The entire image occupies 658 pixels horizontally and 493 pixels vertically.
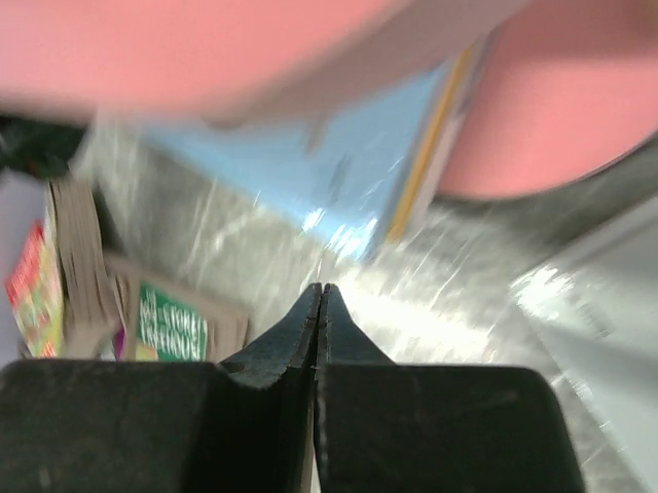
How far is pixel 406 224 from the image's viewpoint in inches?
7.49

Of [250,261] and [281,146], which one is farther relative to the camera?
[250,261]

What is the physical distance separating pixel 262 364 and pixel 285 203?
0.431 ft

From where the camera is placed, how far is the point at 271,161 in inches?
8.05

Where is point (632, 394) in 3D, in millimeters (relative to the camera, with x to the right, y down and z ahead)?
(119, 61, 161)

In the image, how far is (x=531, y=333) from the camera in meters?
0.211

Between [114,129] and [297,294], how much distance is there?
31.8 centimetres

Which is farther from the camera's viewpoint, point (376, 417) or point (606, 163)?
point (606, 163)

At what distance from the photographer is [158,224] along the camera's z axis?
40.8 cm

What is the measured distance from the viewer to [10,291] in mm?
591

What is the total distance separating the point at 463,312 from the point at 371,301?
0.199 ft

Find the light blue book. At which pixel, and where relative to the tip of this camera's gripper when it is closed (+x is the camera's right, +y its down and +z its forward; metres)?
[329, 154], offset (0.002, -0.059, 0.035)

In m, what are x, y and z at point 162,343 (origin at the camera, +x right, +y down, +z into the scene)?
(-0.157, 0.089, 0.363)

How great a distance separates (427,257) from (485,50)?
115 mm

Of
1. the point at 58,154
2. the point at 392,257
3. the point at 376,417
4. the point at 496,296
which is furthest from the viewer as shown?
the point at 58,154

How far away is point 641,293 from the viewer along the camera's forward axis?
6.37 inches

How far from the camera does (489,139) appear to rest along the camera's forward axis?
0.193 meters

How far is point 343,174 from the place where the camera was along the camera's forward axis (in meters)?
0.180
